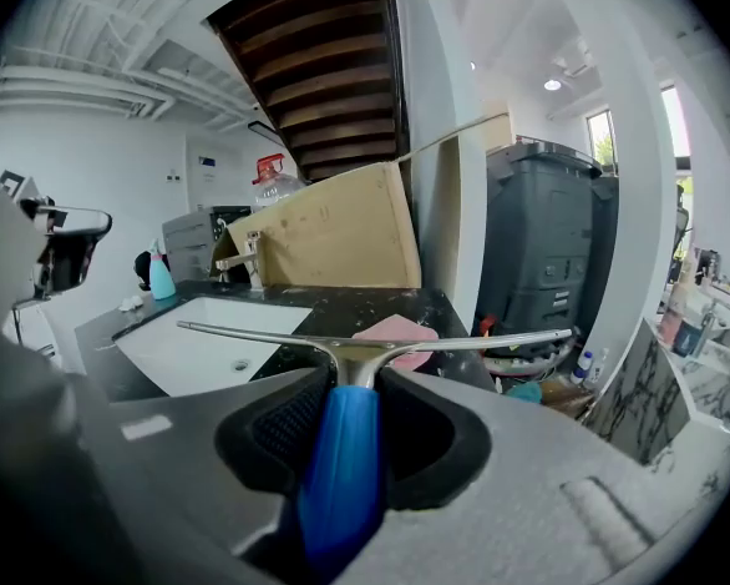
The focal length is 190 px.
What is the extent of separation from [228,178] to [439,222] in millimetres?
2896

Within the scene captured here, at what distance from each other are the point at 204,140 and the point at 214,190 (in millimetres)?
699

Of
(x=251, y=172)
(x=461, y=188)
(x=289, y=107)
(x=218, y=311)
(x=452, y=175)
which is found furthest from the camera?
(x=251, y=172)

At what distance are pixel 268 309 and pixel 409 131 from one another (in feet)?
7.807

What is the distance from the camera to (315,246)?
1.468 ft

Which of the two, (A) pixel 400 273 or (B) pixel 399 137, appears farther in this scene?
(B) pixel 399 137

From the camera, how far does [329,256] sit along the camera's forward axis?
45.5 centimetres

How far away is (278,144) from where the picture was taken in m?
2.517

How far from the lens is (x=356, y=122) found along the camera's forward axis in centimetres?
143.4

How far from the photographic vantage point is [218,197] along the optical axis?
1966mm

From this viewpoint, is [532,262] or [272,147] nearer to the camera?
[532,262]

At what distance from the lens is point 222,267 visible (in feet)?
1.156

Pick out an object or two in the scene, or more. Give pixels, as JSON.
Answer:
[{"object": "blue handle", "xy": [344, 463]}, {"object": "blade", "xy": [368, 343]}, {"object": "dark bin", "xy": [541, 252]}]

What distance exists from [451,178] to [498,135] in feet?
4.213

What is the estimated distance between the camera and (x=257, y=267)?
1.508 ft

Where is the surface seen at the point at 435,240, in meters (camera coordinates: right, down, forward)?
(0.383, -0.280, 0.964)

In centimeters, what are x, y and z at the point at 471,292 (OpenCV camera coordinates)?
(38.7, 0.4, 63.8)

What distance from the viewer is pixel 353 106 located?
1.216 m
